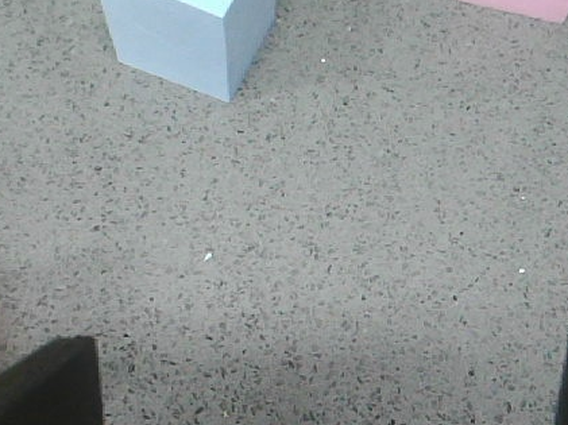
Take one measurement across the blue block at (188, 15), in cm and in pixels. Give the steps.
True size ≈ 8.3 cm
Edges: (105, 15), (274, 15)
Apparent size = 274 - 105 = 169 px
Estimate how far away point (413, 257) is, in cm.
30.1
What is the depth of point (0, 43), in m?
0.329
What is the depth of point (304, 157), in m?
0.318
